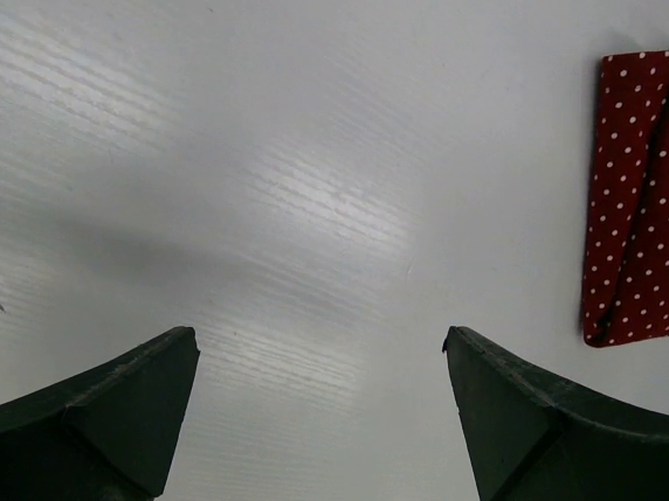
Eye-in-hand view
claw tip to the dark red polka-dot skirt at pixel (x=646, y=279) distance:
0.278m.
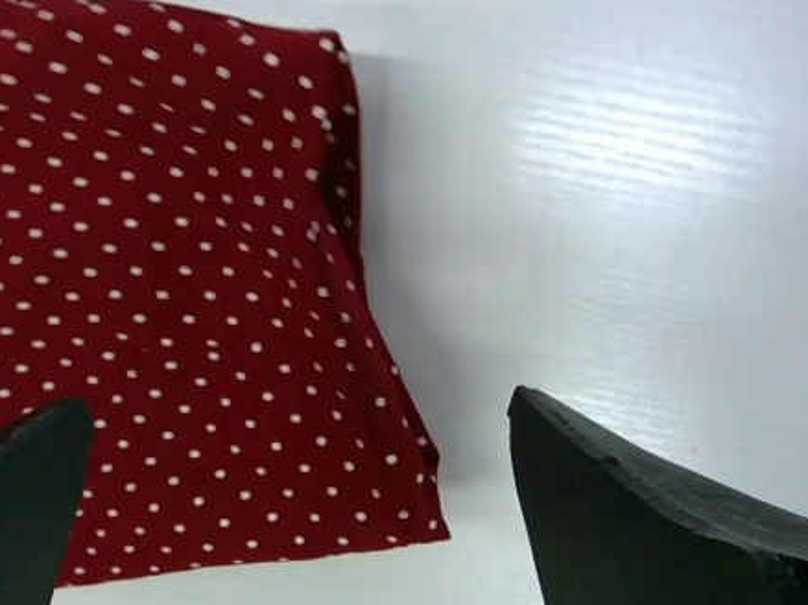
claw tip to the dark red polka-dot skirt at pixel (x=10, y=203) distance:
0.168m.
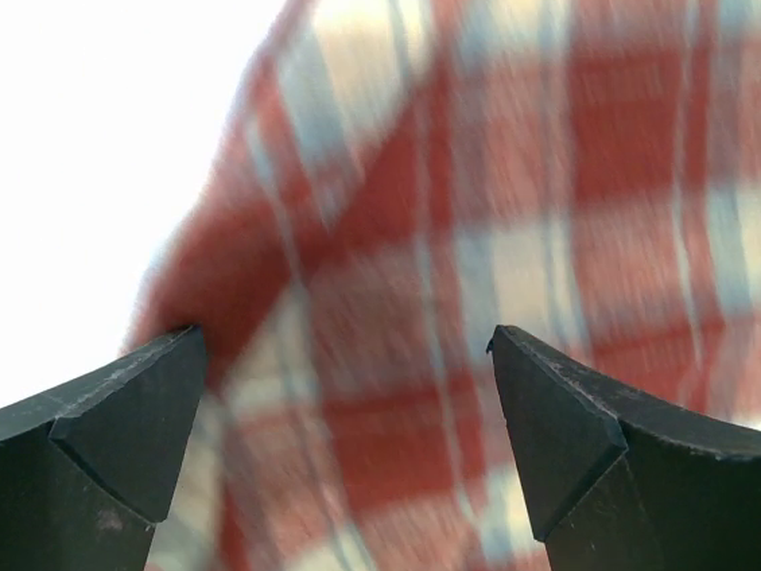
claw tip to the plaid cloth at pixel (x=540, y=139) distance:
0.085m.
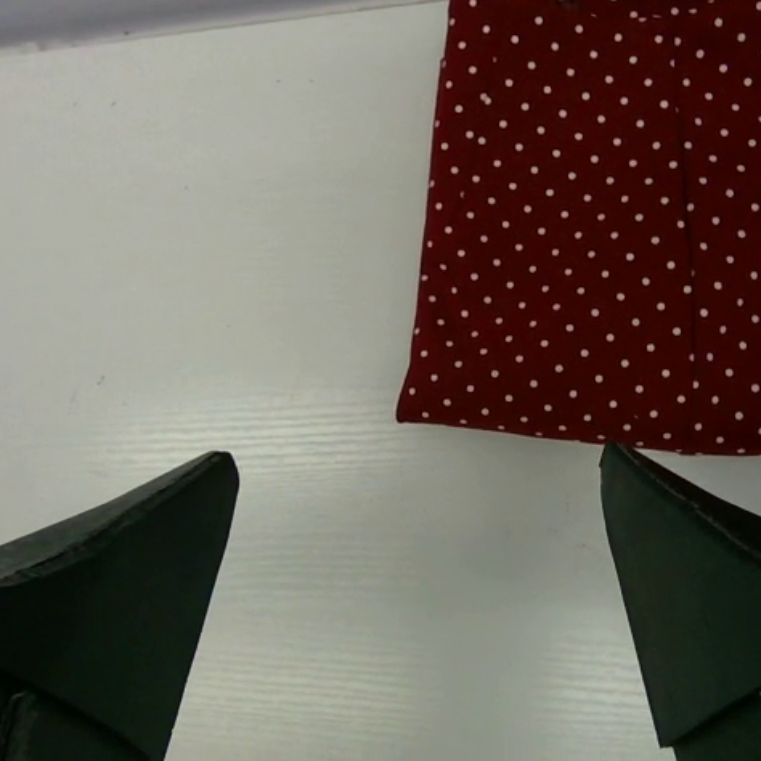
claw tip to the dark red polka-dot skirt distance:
0.185m.
